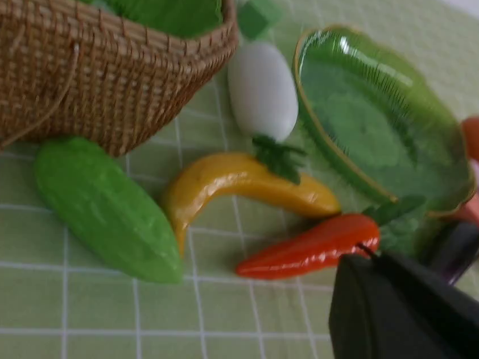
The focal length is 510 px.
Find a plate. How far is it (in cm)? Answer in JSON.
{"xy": [384, 127], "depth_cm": 59.6}
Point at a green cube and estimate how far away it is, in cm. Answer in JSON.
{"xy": [260, 12], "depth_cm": 55.2}
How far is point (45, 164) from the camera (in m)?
0.324
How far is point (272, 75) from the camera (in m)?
0.463
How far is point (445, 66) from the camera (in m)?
0.785
